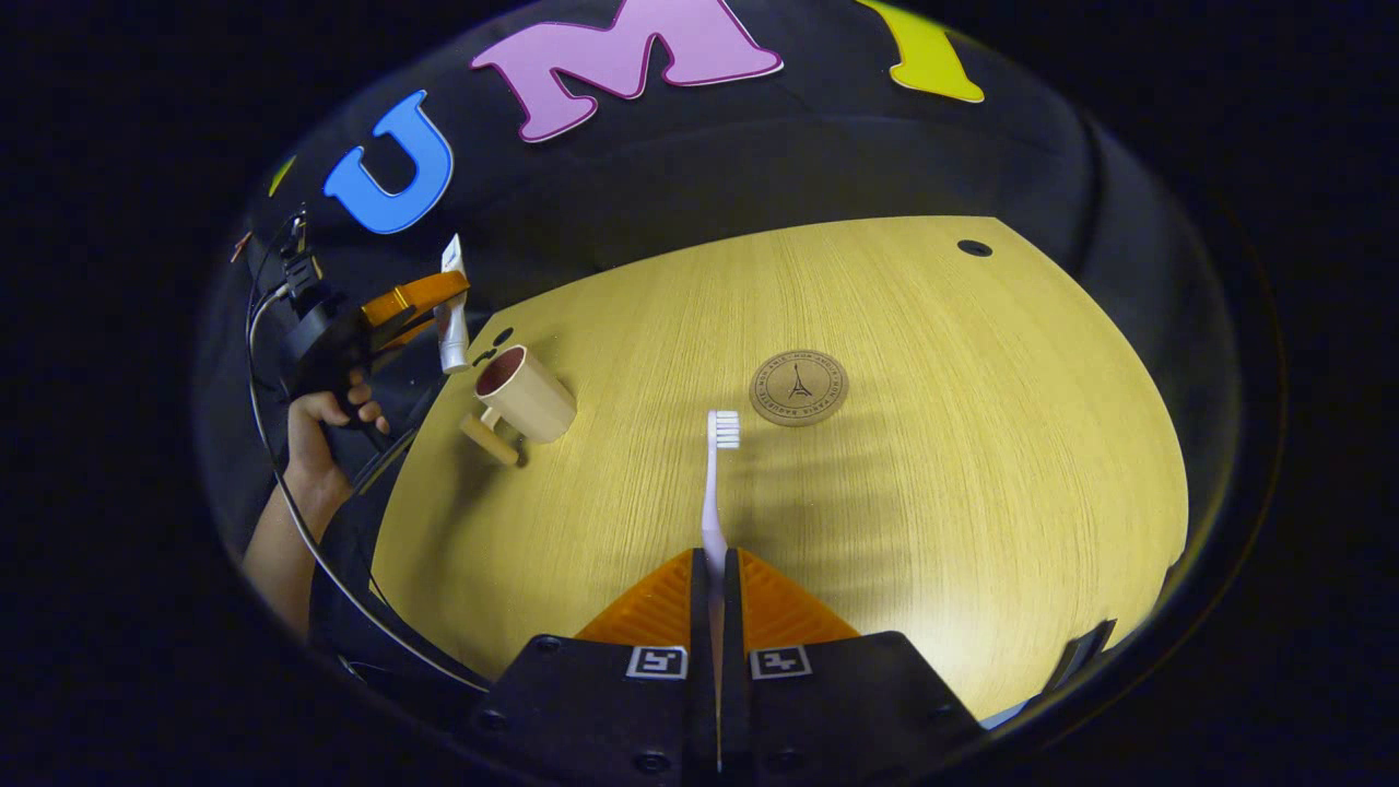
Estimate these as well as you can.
The camera is separated from the beige cup at [521, 391] by 327 mm.
The physical width of the round brown coaster at [799, 386] comes out to 94 mm.
Along the camera's viewing axis, the round brown coaster at [799, 386] is 324 mm out.
